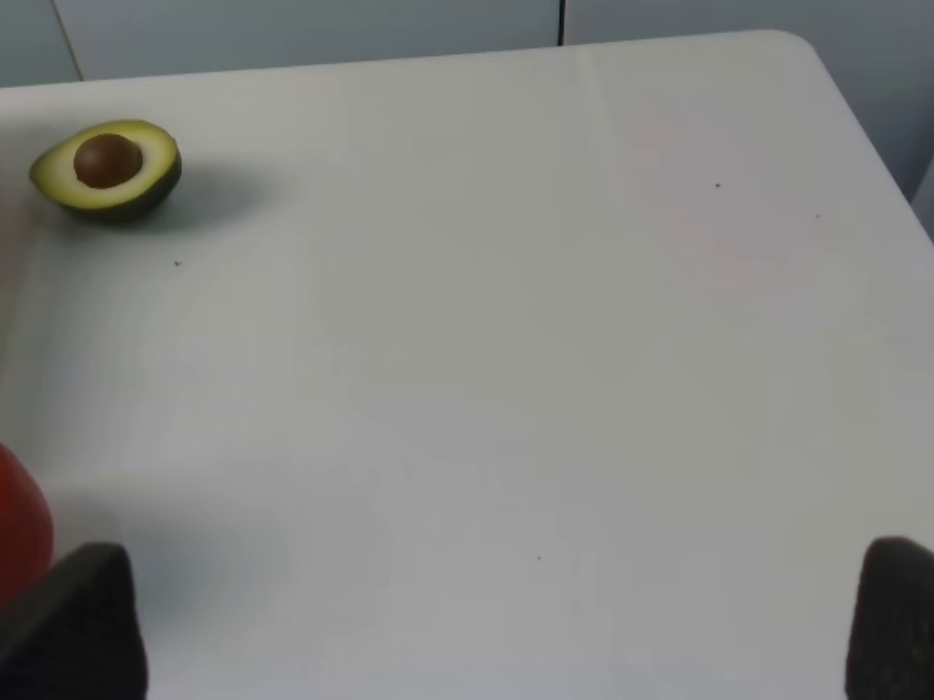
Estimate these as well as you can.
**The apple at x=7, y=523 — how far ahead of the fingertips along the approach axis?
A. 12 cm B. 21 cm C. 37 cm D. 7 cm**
B.

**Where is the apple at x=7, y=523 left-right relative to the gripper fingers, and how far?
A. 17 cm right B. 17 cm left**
B.

